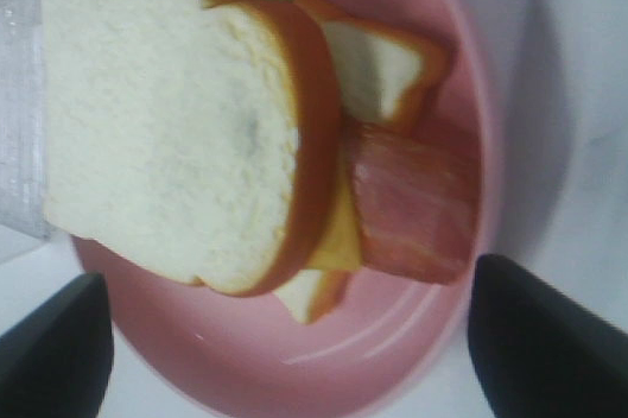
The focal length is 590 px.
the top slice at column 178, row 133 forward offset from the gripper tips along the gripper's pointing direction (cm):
7.8
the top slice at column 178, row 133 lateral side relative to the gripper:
left
